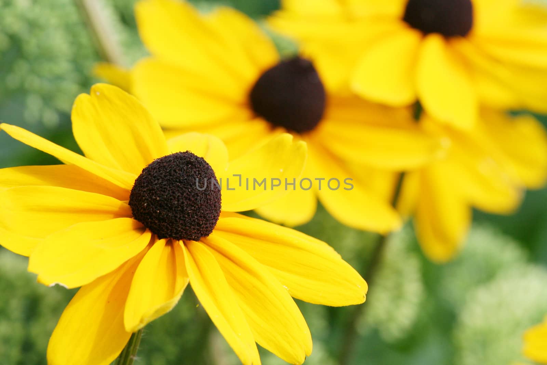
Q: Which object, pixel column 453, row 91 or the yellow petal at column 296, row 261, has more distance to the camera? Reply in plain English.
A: Of pixel column 453, row 91 and the yellow petal at column 296, row 261, the one with the larger depth is pixel column 453, row 91.
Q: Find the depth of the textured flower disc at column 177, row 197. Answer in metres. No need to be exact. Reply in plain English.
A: The depth of the textured flower disc at column 177, row 197 is 0.18 m.
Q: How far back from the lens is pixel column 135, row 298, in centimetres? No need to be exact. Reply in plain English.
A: The camera is separated from pixel column 135, row 298 by 17 cm.
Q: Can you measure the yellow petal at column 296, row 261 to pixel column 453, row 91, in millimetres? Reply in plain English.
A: A straight line from the yellow petal at column 296, row 261 to pixel column 453, row 91 would be 99 mm long.
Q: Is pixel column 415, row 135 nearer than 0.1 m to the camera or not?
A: No
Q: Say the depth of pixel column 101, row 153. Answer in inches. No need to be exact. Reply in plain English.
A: The distance between the lens and pixel column 101, row 153 is 8 in.
